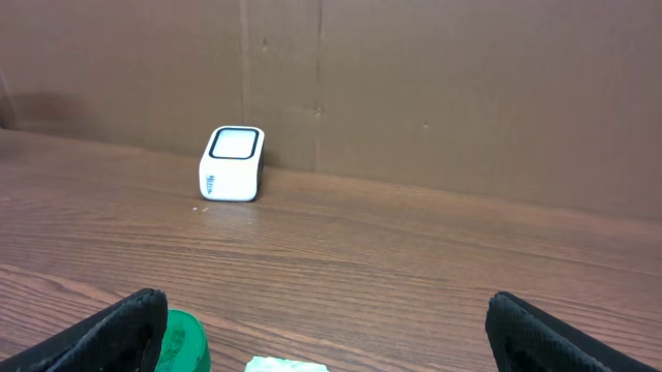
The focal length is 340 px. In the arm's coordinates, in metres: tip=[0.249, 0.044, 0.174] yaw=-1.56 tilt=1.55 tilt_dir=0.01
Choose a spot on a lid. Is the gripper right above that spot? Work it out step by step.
Lid: pixel (184, 350)
Where the gripper would land: below the image
Error right in the image ≈ -0.079 m
Error up in the image ≈ 0.062 m
Image right, in the arm's axes = (cos(yaw), sin(yaw)) = (cos(-1.56), sin(-1.56)) = (0.011, -1.000)
Image up, in the arm's axes = (-sin(yaw), cos(yaw)) = (1.000, 0.011)
Move = error right · image right + error up · image up = -0.079 · (0.011, -1.000) + 0.062 · (1.000, 0.011) = (0.061, 0.080) m
Goal = tip + move = (0.249, 0.044) + (0.061, 0.080) = (0.310, 0.124) m
Distance to move = √(0.061² + 0.080²) = 0.101 m
Lined up (within 0.02 m)? 0.101 ≥ 0.02, so no
